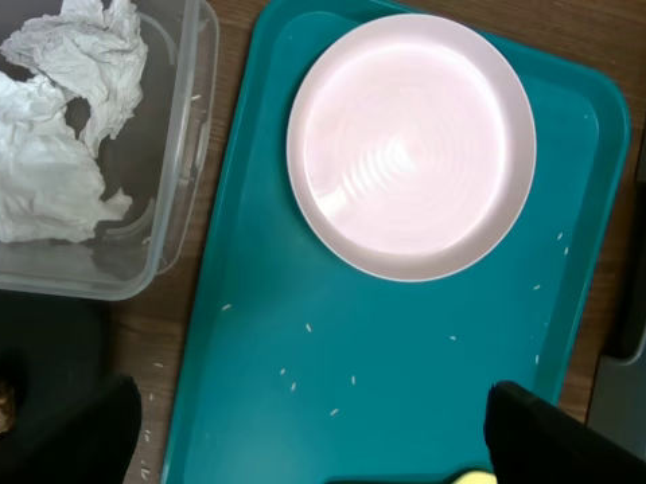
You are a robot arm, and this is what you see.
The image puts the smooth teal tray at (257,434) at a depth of 33.1 centimetres.
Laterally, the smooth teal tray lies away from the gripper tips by 4.3 centimetres left.
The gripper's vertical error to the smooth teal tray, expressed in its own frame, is 20.4 centimetres down.
